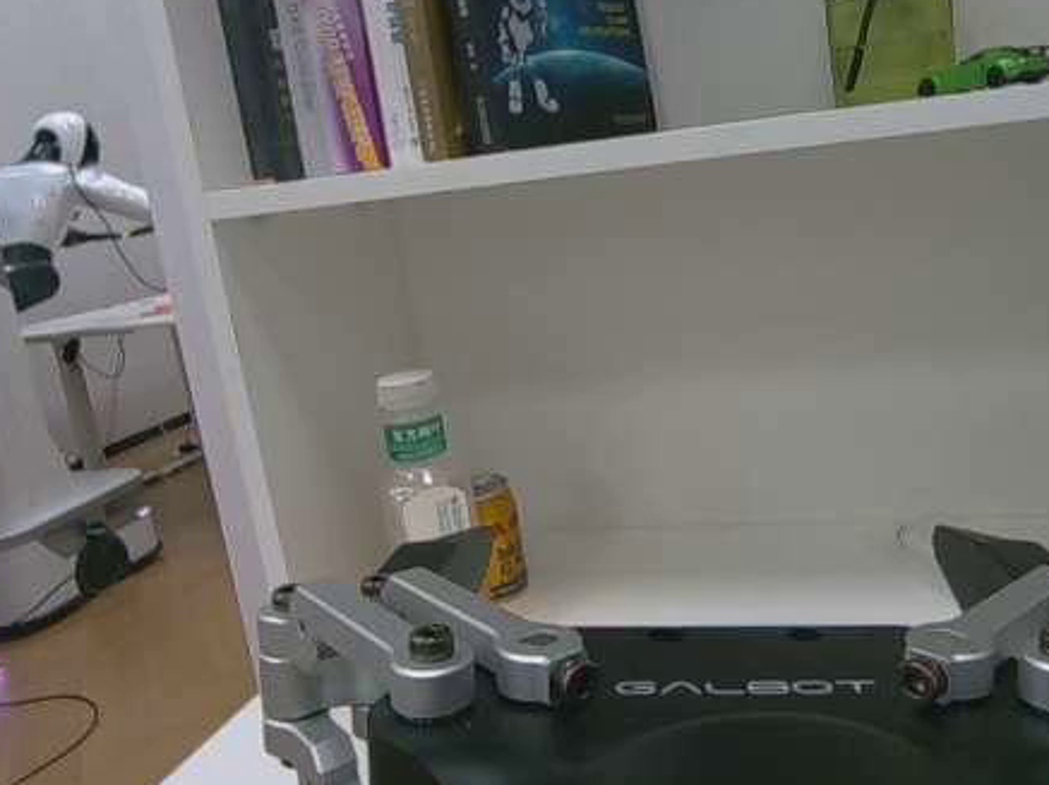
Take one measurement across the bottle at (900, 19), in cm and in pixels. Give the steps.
Real size: about 8.6 cm
Edge pixels: (829, 27), (951, 14)
Apparent size = sqrt((951 - 829)^2 + (27 - 14)^2) = 123 px
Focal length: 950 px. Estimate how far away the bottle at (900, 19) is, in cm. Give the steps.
Depth = focal length * real size / apparent size = 950 * 8.6 / 123 = 66.4 cm
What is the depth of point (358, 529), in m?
0.75
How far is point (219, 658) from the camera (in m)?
2.31
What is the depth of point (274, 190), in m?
0.59
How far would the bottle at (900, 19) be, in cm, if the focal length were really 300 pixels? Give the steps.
Depth = focal length * real size / apparent size = 300 * 8.6 / 123 = 21.0 cm
